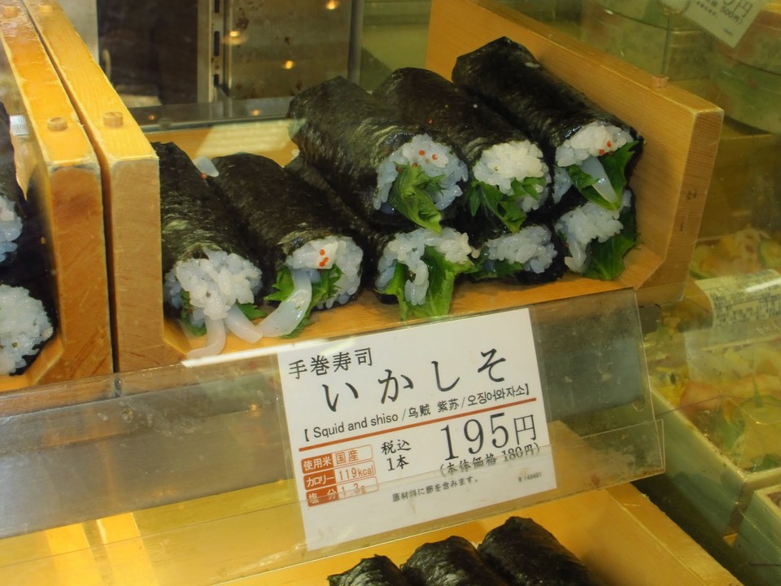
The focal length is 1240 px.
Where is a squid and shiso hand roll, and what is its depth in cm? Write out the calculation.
Position in the image: (203, 256)
Edge pixels: (169, 142), (221, 349)
Size in pixels = sqrt((221 - 169)^2 + (349 - 142)^2) = 213 px
Real size ≈ 8.8 cm
Distance from the camera = focal length * real size / size in pixels = 1240 * 8.8 / 213 = 51.2 cm
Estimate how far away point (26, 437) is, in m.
0.434
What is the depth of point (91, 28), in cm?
56.6
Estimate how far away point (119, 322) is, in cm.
47.7
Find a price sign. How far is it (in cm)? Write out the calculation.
Position in the image: (414, 424)
Edge pixels: (294, 458), (541, 390)
Size in pixels = sqrt((541 - 294)^2 + (458 - 390)^2) = 256 px
Real size ≈ 9.6 cm
Distance from the camera = focal length * real size / size in pixels = 1240 * 9.6 / 256 = 46.5 cm
